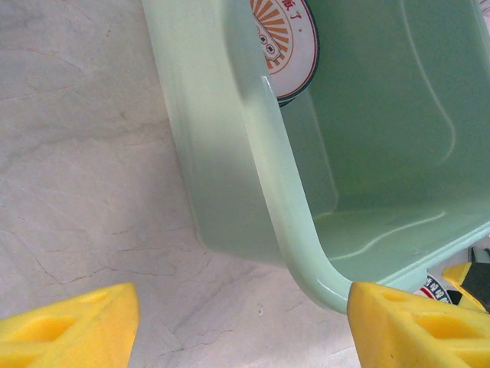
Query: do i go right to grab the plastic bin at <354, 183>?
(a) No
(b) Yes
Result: (b)
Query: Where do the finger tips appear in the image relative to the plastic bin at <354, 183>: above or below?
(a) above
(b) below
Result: (b)
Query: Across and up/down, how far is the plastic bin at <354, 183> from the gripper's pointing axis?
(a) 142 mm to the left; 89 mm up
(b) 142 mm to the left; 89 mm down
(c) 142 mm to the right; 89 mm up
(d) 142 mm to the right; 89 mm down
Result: (d)
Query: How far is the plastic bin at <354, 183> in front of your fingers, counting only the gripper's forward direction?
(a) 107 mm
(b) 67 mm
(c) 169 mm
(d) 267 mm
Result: (d)
